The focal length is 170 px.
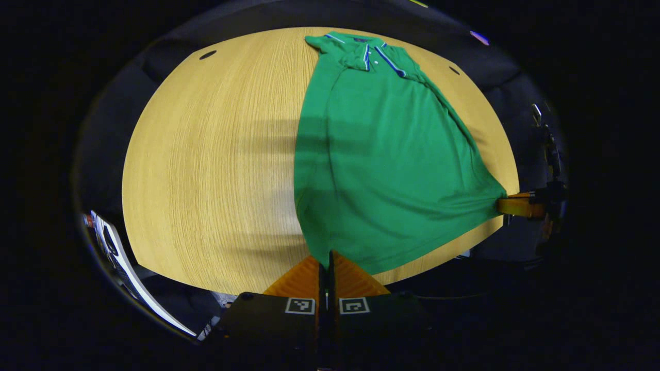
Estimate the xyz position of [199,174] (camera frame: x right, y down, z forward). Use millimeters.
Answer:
(-178, -22, 176)

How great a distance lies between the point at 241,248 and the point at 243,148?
5.84 inches

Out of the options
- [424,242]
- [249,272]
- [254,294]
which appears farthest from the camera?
[424,242]

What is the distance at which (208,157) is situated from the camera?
181 mm

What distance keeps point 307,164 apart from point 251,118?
4.63 inches

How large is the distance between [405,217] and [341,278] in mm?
149

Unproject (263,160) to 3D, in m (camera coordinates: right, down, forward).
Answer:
(-0.083, -0.041, 0.197)

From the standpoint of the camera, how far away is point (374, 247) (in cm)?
19.8

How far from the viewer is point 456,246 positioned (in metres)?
0.219

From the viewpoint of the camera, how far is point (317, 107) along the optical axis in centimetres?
21.7

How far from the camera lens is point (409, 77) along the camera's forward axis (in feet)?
0.825

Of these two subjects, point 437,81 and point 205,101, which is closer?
point 205,101

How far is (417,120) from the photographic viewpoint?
9.18 inches

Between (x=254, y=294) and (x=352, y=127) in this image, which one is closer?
(x=254, y=294)

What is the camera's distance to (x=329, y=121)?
0.216 metres

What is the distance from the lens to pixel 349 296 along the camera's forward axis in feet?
0.251

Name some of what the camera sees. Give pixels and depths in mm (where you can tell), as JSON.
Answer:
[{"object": "blue-trimmed collar", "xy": [379, 54]}, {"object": "green shirt", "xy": [381, 165], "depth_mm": 215}, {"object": "wooden table", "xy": [206, 170], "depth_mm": 179}]

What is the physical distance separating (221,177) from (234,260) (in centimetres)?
12.5
